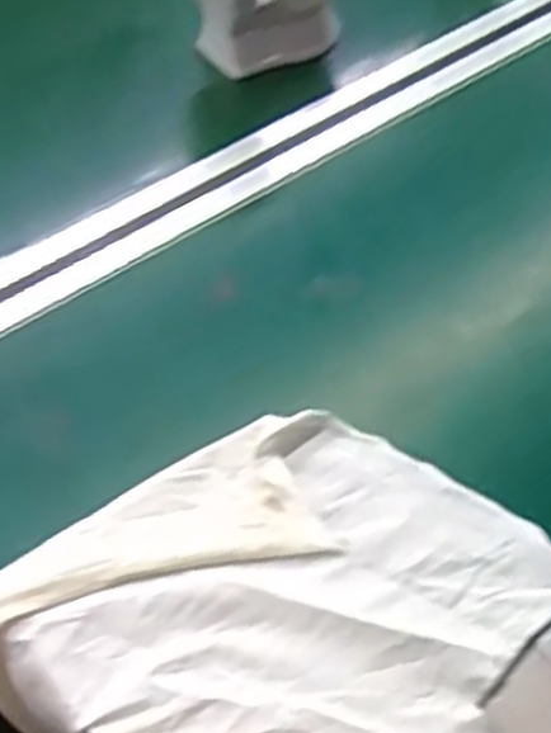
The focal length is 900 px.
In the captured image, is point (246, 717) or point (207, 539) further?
point (207, 539)

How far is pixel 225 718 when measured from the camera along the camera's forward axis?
0.329m

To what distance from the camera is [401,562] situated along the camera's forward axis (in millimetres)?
371

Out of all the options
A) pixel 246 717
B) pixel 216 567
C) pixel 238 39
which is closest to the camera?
pixel 246 717

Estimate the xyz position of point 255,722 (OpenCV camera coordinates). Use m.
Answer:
(-0.008, 0.134, 0.329)

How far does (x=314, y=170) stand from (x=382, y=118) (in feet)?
0.206

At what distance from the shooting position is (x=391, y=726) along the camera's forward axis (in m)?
0.331

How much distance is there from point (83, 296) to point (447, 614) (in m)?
0.229

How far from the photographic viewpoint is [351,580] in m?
0.365

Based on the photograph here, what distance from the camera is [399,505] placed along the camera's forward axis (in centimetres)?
38.7

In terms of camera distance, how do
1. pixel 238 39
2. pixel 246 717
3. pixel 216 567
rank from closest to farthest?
pixel 246 717 → pixel 216 567 → pixel 238 39

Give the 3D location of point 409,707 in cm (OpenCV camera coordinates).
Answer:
(5.2, 13.2, 33.6)

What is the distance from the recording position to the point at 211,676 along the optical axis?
0.340 meters

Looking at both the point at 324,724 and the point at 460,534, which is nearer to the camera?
the point at 324,724

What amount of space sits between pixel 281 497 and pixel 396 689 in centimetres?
9.5

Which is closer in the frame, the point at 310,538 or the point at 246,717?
the point at 246,717

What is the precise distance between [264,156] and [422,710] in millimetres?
313

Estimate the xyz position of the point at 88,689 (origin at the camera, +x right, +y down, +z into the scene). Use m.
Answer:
(-0.073, 0.125, 0.340)

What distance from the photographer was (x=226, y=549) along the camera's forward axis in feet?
1.219

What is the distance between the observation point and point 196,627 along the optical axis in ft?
1.154

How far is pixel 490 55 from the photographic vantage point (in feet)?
1.901

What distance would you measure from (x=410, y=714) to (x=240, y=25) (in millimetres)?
396

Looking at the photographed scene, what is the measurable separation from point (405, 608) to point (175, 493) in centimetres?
10.9
